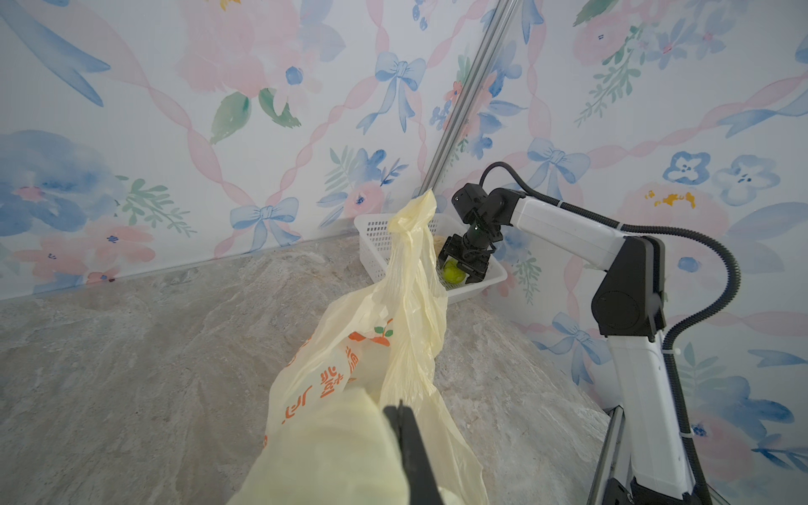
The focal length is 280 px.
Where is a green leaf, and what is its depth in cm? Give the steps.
Position in the image: (231, 116)
Edges: (219, 141), (242, 94)
Apparent size = sqrt((242 - 219)^2 + (141 - 94)^2) = 52 px
Actual size: about 8.1 cm
Depth = focal length * actual size / apparent size = 280 * 8.1 / 52 = 43.6 cm
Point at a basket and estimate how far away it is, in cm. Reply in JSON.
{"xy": [371, 223], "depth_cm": 69.9}
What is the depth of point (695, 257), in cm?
54.2
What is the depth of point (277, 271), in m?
0.595
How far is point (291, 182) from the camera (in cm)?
60.5
